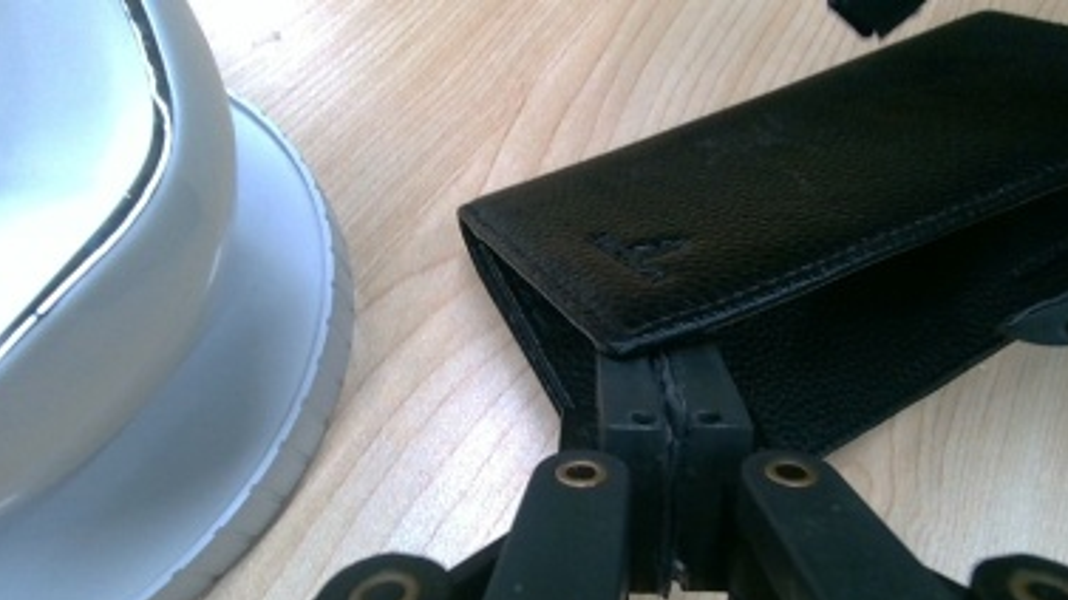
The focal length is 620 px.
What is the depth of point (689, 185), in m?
0.132
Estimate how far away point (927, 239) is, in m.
0.100
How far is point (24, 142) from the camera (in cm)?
14.7
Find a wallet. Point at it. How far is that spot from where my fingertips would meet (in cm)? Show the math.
Where the fingertips would meet: at (639, 380), depth: about 11.4 cm
Wallet: at (831, 233), depth: about 10.0 cm
Forward = object depth - fingertip depth = 10.0 - 11.4 = -1.4 cm
Right of the fingertips: about 3.0 cm
Down from the fingertips: about -2.5 cm
Total distance = sqrt(forward^2 + right^2 + down^2) = sqrt((-1.4)^2 + 3.0^2 + (-2.5)^2) = 4.1 cm
